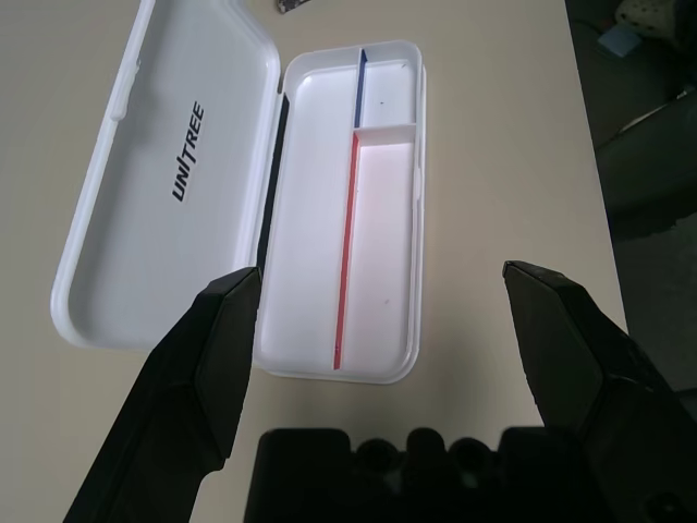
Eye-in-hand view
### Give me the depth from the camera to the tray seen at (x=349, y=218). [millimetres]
234 mm

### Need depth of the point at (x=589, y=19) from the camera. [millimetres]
1110 mm

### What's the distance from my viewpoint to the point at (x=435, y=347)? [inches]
8 in

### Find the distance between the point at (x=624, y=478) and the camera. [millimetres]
72 mm

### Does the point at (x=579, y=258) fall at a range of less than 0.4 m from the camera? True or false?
true

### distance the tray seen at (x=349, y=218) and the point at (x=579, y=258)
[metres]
0.12 m

